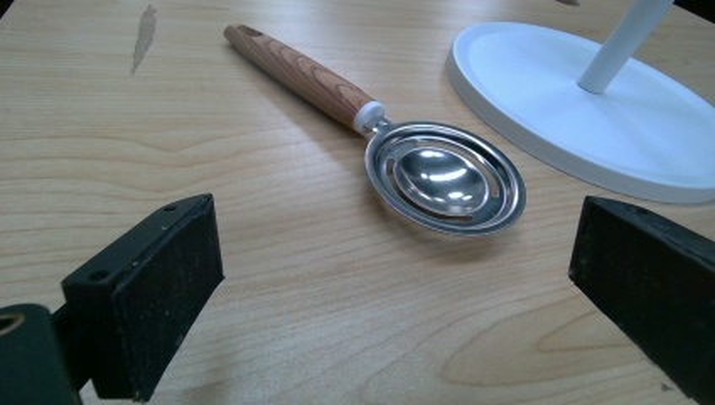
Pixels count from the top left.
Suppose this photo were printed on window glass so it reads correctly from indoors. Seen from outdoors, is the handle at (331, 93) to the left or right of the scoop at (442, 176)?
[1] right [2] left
[1]
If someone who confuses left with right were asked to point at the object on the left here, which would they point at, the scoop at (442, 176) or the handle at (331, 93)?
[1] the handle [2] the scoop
[2]
